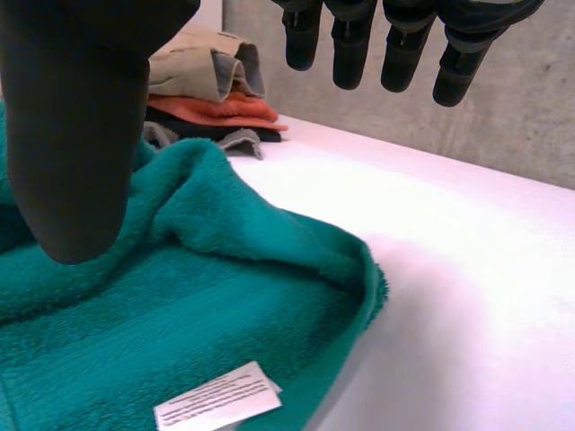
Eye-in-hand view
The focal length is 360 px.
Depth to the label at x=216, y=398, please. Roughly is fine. Close to 0.14 metres.
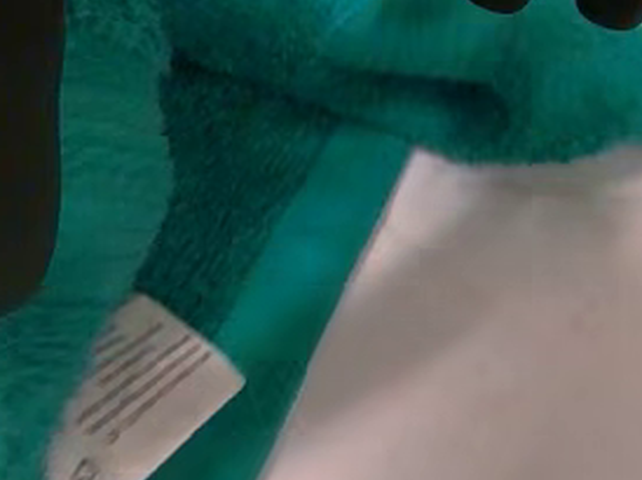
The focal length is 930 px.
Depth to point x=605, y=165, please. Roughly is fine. Close to 0.23 metres.
